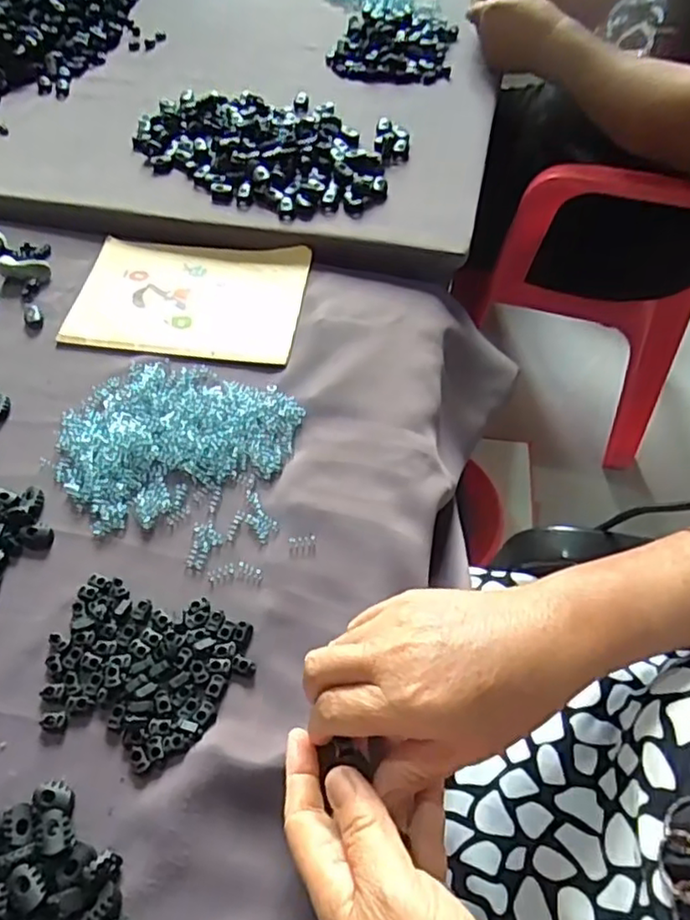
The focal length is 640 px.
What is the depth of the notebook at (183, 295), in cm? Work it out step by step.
Edges: (82, 285), (301, 308)
Real span: about 20.2 cm
Apparent span = sqrt((301 - 82)^2 + (308 - 285)^2) = 220 px
Distance from the camera = focal length * real span / apparent span = 640 * 20.2 / 220 = 58.8 cm
